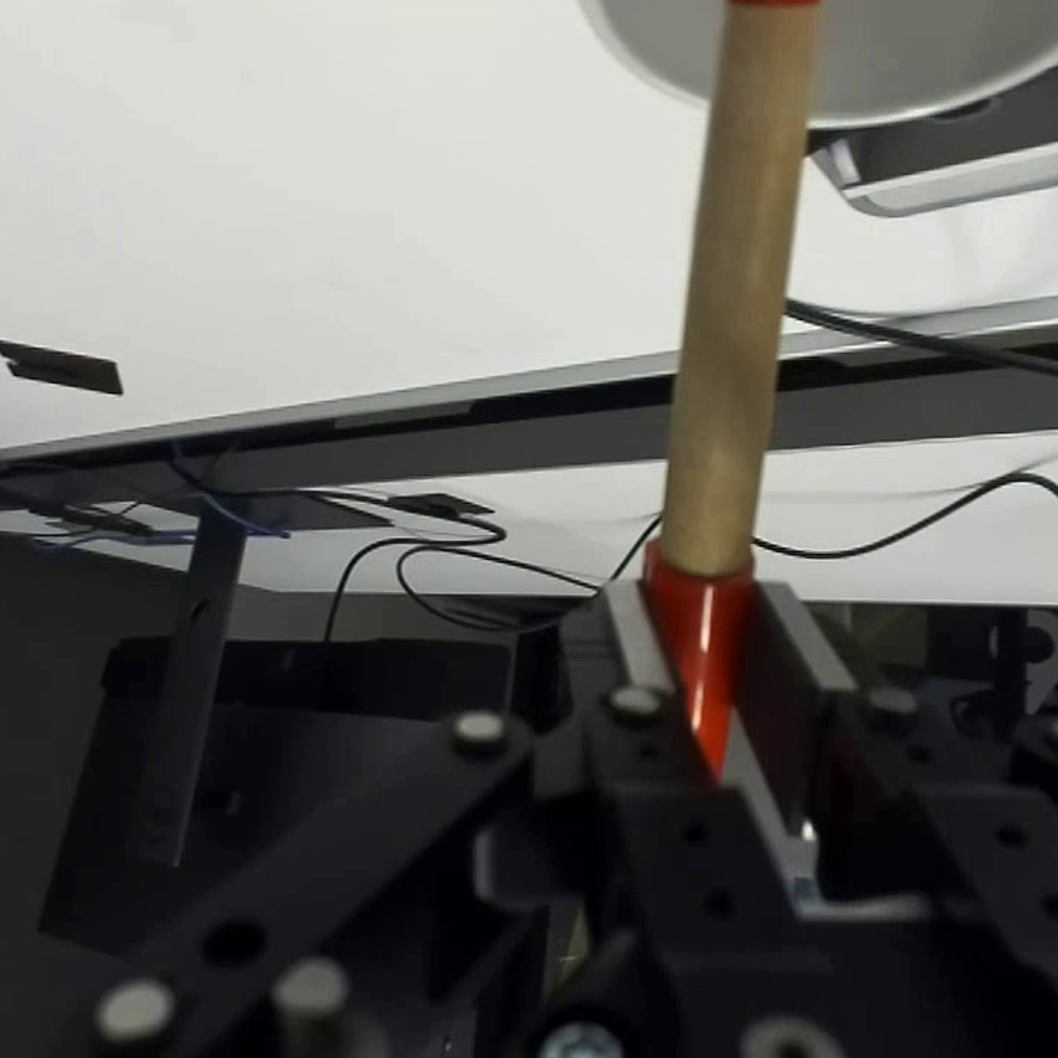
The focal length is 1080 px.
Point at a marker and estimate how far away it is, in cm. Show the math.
Pixel: (735, 309)
Edge pixels: (676, 376), (775, 388)
Size in the image = sqrt((775 - 676)**2 + (388 - 376)**2) = 100 px
Real size ~ 1.4 cm
Depth = focal length * real size / size in the image = 1080 * 1.4 / 100 = 15.1 cm
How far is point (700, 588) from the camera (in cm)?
15.8
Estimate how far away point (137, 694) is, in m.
1.27
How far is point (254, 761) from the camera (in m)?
1.10
